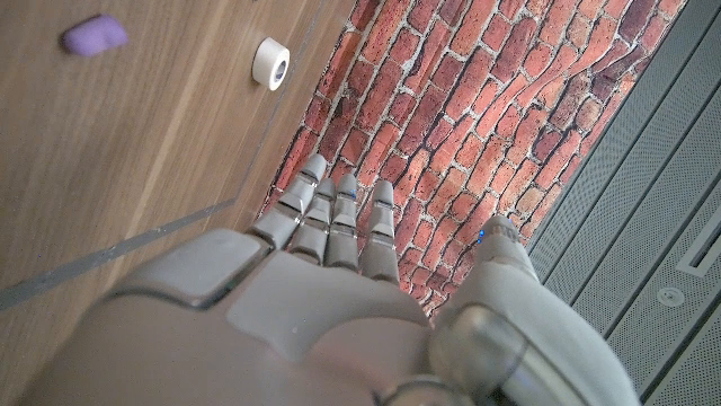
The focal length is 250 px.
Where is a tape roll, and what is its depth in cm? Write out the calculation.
Position in the image: (272, 60)
Endpoints: (256, 55), (285, 72)
Apparent size = √((285 − 256)² + (72 − 55)²) = 34 px
Actual size ≈ 4.4 cm
Depth = focal length × actual size / apparent size = 250 × 4.4 / 34 = 32.4 cm
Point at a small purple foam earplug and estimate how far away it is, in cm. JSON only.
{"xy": [98, 34], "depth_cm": 13.0}
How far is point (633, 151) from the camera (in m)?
1.365
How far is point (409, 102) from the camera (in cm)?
70.8
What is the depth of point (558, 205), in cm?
145.7
